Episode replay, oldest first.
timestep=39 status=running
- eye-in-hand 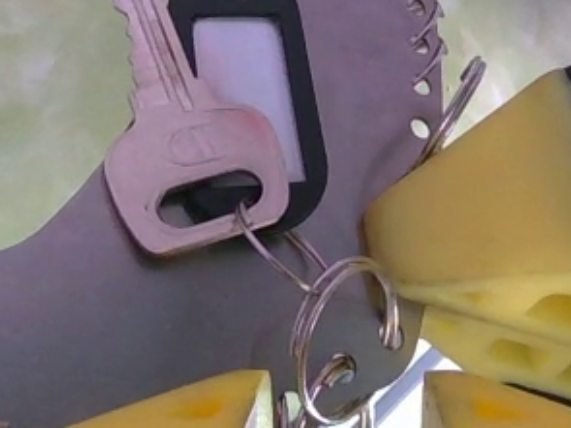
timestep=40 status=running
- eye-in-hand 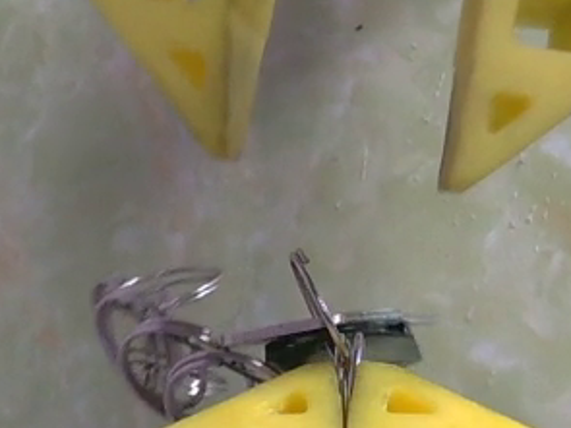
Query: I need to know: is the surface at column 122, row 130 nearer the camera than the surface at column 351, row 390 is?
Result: no
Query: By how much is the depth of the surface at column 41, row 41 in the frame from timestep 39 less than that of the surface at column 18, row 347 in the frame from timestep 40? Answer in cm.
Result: 11.8 centimeters
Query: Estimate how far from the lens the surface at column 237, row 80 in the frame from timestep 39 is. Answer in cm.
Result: around 11.6 centimeters
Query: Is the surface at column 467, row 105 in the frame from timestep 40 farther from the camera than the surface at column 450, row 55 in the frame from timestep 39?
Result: no
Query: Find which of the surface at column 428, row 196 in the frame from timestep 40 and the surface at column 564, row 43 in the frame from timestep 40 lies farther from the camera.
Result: the surface at column 428, row 196 in the frame from timestep 40
